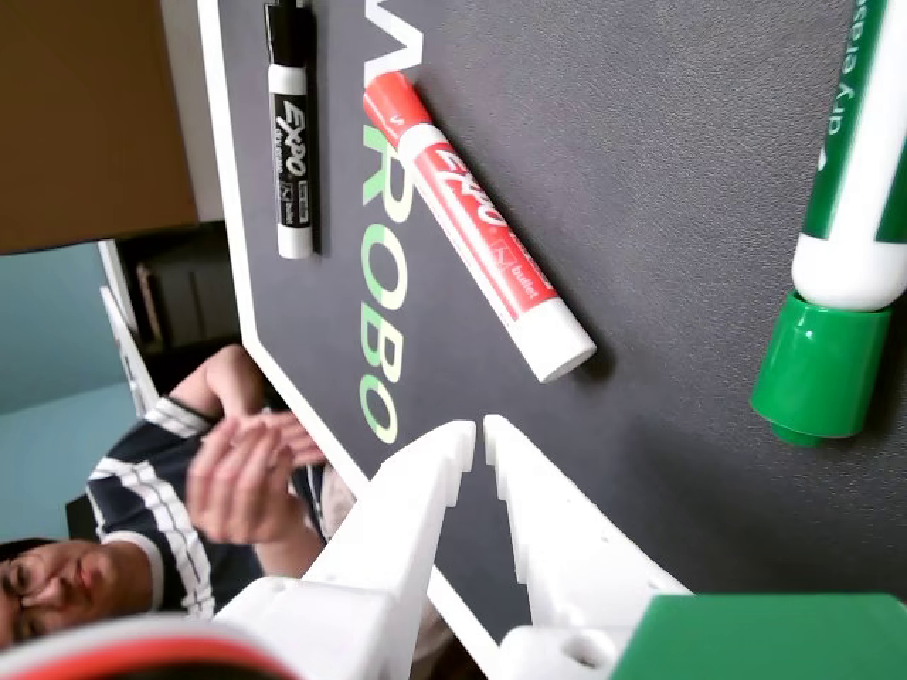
Not the length, the width: how wide is the red marker at (549,336) (meters)? -> Around 0.019 m.
